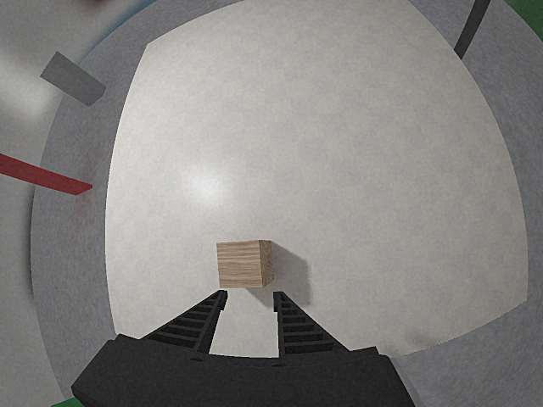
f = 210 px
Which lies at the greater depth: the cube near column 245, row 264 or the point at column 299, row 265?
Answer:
point at column 299, row 265
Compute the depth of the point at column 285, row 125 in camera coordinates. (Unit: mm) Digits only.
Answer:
295
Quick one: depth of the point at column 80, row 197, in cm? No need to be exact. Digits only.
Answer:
145
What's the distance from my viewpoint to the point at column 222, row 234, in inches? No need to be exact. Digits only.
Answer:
11
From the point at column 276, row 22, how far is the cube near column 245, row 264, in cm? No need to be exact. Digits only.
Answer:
49
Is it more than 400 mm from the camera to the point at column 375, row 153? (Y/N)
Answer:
N
